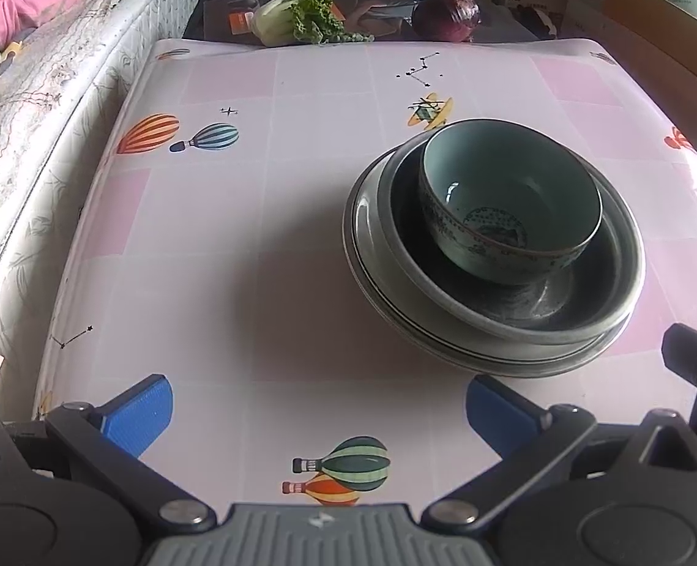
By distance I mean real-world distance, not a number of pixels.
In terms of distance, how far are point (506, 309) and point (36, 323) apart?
42.0 cm

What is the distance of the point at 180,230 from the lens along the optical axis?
1.059 ft

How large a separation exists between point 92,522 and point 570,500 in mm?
68

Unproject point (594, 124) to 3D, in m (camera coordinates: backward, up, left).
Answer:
(-0.419, 0.167, -0.267)

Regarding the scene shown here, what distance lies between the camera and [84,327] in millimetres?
272

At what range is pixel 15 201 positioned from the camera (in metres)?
0.337

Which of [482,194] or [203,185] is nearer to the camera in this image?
[482,194]

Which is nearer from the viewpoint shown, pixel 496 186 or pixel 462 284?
pixel 462 284

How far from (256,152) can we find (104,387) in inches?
9.01

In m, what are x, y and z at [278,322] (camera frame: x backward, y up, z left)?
(-0.280, -0.025, 0.043)

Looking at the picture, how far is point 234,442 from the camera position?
23.6 centimetres

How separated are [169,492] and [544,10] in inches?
71.41

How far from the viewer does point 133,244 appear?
0.315 m

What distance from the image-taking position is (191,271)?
301 mm

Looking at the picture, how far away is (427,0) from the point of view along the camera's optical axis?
0.563 m

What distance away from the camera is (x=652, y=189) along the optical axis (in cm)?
36.2

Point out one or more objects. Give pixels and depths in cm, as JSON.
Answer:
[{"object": "worktop", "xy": [254, 235], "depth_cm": 32.0}]

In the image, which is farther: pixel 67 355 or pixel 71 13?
pixel 71 13
